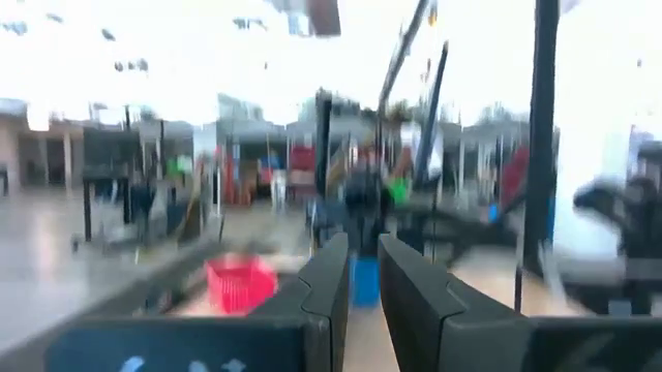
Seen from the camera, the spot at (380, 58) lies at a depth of twelve feet.
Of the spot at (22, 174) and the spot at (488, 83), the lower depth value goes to the spot at (488, 83).
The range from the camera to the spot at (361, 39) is twelve feet.
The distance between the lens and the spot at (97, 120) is thirteen feet.
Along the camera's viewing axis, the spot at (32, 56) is thirteen feet out.
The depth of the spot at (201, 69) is thirteen feet.
